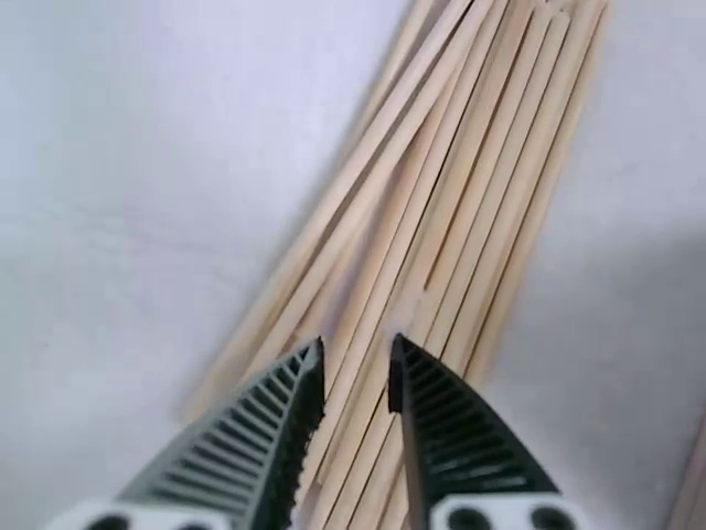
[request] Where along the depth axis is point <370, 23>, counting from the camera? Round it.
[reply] approximately 0.15 m
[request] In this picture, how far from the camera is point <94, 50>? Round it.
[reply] approximately 0.15 m
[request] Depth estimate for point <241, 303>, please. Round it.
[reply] approximately 0.15 m
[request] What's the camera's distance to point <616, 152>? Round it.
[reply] approximately 0.15 m
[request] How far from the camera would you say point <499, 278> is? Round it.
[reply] approximately 0.15 m
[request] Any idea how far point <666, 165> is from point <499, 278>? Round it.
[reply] approximately 0.06 m
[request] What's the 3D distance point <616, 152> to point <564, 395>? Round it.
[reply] approximately 0.08 m
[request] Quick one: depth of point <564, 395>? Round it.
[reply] approximately 0.16 m
